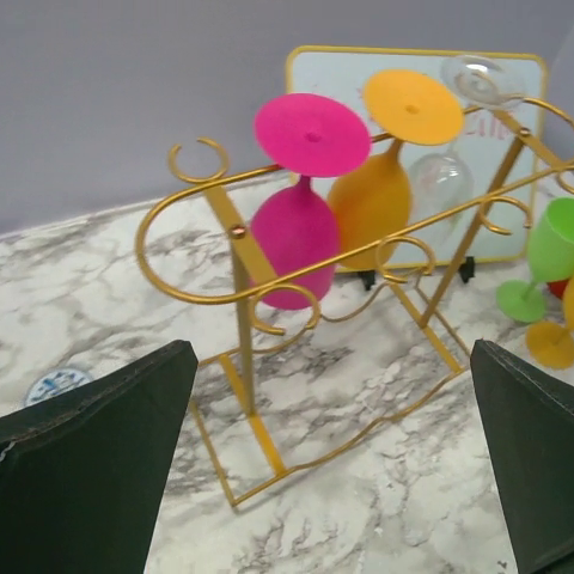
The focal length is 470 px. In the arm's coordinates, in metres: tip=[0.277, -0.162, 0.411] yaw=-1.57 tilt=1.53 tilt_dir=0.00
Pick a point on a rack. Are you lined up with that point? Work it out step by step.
Rack: at (256, 280)
Where the gripper would land if lowered straight down: (289, 553)
Gap right in the picture ≈ -0.035 m
Gap up in the picture ≈ 0.078 m
Picture right, in the arm's axes = (cos(yaw), sin(yaw)) = (cos(-1.57), sin(-1.57)) = (0.001, -1.000)
Picture up, in the arm's axes = (-sin(yaw), cos(yaw)) = (1.000, 0.001)
Move = gap right * picture right + gap up * picture up = -0.035 * (0.001, -1.000) + 0.078 * (1.000, 0.001) = (0.078, 0.035) m
New position = tip + move = (0.277, -0.162) + (0.078, 0.035) = (0.355, -0.127) m
Length of the move = sqrt(0.078^2 + 0.035^2) = 0.085 m
Lined up (within 0.02 m)? 0.085 >= 0.02, so no
